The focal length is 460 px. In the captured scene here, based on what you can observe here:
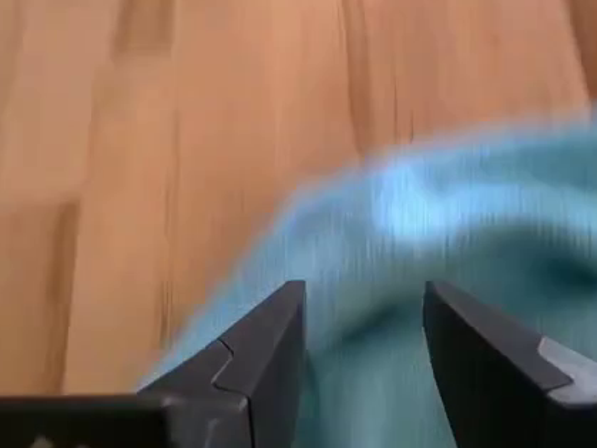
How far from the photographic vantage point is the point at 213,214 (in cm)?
18.8

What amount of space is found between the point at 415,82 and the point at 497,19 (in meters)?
0.047

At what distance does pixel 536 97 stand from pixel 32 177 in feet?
0.697

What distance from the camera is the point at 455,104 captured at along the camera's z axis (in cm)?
18.7

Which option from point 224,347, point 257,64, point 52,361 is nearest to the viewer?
point 224,347

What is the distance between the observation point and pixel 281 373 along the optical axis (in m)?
0.075

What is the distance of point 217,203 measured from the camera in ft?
0.622

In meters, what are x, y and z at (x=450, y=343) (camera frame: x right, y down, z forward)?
(0.029, 0.023, 0.089)

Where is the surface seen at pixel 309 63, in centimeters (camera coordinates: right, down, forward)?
(0.5, -6.9, 20.3)

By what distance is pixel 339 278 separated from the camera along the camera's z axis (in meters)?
0.167

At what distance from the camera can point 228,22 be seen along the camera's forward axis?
21.6 centimetres

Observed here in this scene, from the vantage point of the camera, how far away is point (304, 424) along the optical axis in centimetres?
15.7

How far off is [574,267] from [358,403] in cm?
8.9

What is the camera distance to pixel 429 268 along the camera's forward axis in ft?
0.542

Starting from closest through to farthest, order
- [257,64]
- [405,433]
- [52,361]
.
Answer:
1. [405,433]
2. [52,361]
3. [257,64]

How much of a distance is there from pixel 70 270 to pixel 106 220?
0.023 metres

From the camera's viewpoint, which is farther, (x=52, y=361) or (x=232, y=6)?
(x=232, y=6)

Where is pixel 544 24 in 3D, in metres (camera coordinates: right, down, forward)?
(0.104, -0.084, 0.191)

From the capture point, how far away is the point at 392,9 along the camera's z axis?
20.5 centimetres

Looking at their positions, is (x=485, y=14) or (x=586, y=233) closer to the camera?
(x=586, y=233)

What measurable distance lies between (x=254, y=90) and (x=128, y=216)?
7.4 centimetres

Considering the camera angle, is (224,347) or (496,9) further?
(496,9)
